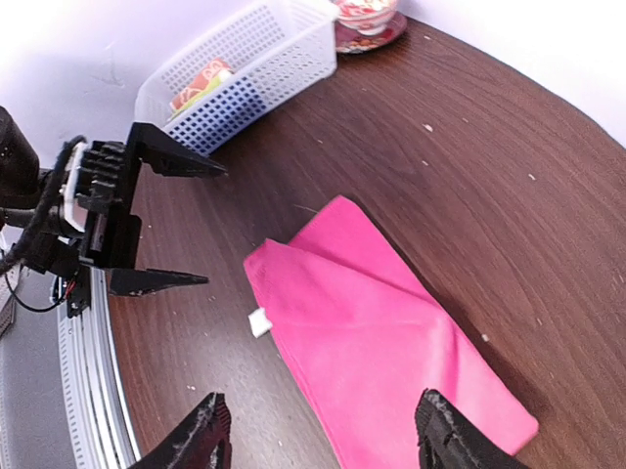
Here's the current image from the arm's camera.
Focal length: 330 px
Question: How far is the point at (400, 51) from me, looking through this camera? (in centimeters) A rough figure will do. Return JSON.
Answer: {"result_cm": 46}

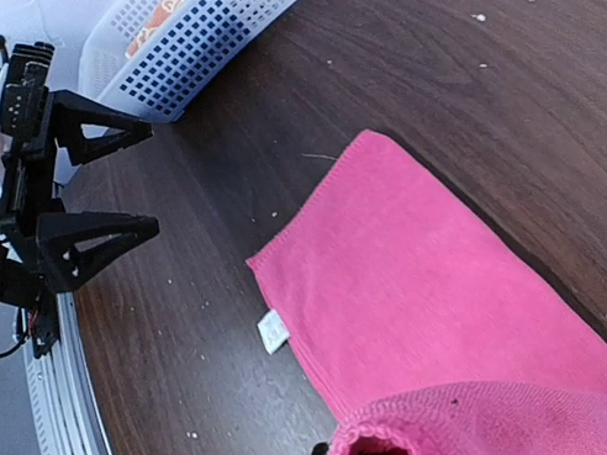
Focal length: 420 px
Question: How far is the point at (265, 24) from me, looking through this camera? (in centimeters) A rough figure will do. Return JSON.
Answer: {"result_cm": 43}

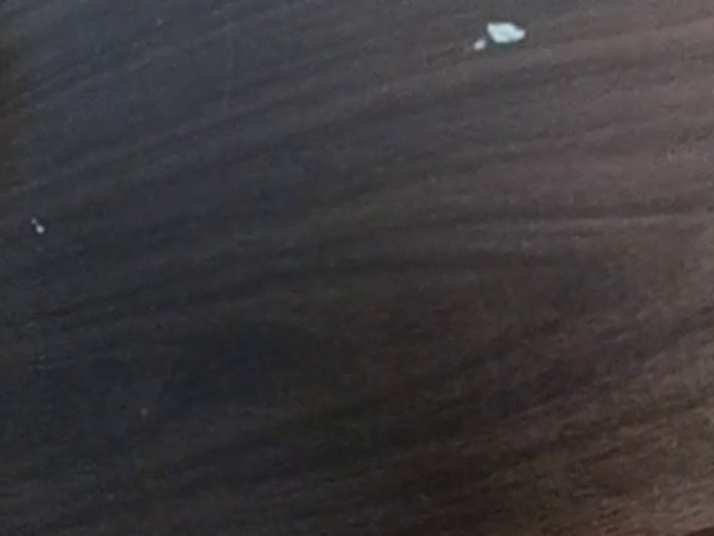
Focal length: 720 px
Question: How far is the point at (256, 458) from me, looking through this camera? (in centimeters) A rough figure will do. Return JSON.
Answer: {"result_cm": 14}

